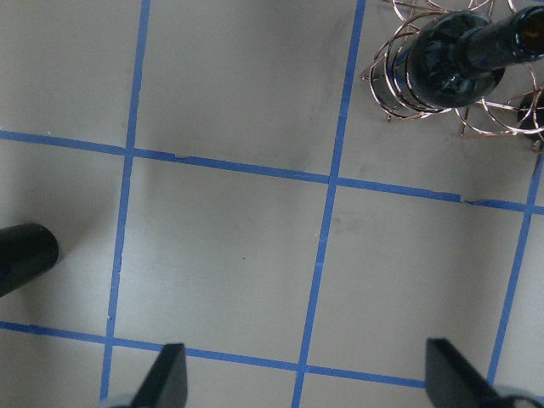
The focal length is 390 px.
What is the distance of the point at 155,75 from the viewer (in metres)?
0.46

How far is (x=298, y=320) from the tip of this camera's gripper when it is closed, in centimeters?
34.1

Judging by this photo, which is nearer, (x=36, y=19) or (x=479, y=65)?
(x=479, y=65)

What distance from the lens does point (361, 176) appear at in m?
0.47

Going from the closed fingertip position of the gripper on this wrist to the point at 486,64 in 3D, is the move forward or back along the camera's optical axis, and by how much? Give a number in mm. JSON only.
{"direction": "forward", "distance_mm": 90}

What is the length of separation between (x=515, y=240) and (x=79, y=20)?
22.64 inches

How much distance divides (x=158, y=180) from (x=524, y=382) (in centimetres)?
52.4

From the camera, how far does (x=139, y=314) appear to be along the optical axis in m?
0.49

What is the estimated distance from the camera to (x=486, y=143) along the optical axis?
461 mm

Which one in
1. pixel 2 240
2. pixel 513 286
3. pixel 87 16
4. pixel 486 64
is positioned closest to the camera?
pixel 486 64

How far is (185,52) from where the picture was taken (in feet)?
1.48

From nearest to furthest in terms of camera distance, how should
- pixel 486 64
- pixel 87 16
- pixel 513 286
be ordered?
pixel 486 64
pixel 87 16
pixel 513 286

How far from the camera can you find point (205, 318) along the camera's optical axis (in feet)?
1.61

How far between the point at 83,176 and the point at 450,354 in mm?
453

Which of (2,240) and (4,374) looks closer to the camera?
(2,240)

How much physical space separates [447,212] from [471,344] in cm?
17.1

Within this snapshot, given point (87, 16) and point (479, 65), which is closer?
point (479, 65)

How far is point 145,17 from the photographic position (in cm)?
44.8

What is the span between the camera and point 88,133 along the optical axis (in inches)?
18.26

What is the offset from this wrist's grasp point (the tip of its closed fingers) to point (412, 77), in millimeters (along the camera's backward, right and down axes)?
(-148, 95, -157)

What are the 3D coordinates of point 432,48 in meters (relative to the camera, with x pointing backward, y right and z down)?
(-0.289, 0.114, -0.113)

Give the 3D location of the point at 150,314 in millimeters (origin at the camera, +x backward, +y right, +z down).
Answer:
(-490, -157, 141)

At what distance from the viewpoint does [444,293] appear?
0.48 m

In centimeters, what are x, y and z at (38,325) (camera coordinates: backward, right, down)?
(-49.3, -30.1, 15.6)

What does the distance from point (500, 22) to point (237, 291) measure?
38.0 centimetres

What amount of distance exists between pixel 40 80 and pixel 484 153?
528 mm

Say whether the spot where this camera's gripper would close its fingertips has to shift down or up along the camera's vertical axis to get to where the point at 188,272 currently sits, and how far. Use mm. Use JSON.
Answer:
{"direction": "down", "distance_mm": 27}
